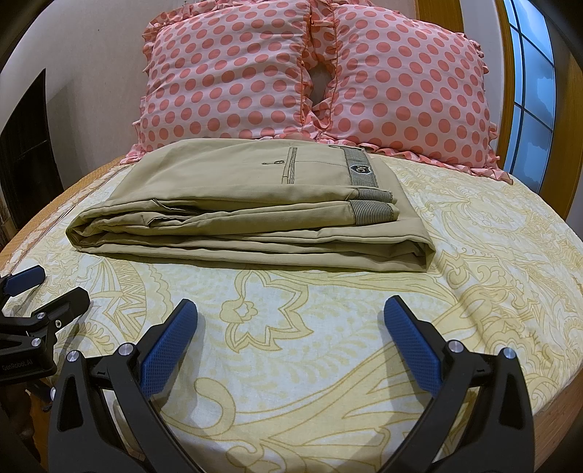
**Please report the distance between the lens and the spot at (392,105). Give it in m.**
It's about 0.340 metres away.

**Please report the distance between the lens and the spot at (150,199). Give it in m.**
It's about 0.150 metres away.

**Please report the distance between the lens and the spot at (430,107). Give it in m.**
It's about 0.316 metres away.

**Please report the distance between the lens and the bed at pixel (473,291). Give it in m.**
It's about 0.107 metres away.

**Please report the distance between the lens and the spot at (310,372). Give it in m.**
It's about 0.088 metres away.

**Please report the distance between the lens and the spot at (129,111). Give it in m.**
It's about 0.514 metres away.

